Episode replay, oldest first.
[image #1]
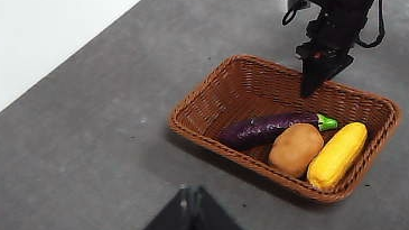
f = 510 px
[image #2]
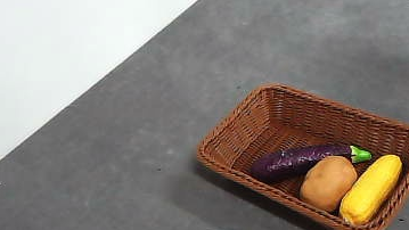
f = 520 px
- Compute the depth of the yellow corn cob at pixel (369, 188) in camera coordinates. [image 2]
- about 642 mm
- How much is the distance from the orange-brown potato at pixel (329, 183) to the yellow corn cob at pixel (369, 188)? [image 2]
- about 49 mm
